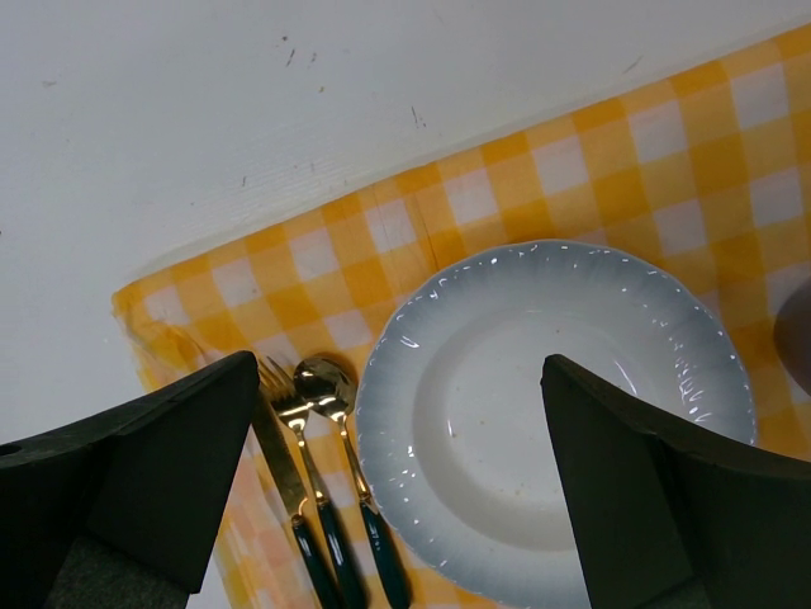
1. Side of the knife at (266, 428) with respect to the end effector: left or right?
left
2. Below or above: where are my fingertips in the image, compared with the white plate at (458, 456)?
above
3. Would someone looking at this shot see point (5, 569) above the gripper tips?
no
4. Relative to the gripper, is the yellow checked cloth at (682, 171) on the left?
no
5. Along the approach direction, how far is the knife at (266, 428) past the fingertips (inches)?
2.6 inches
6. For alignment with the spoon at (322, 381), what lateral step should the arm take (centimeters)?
5.1 centimeters left
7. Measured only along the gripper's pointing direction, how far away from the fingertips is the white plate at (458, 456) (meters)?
0.042 meters
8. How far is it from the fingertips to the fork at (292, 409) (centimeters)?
19.4 centimeters
